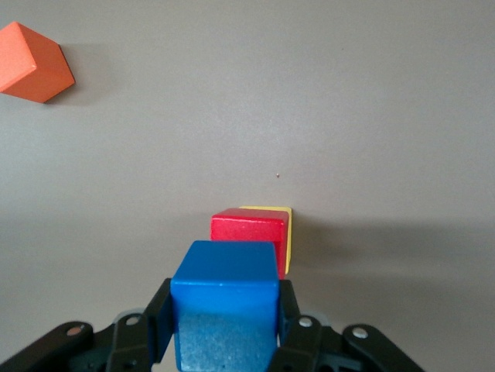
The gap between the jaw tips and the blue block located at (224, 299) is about 0.025 m.
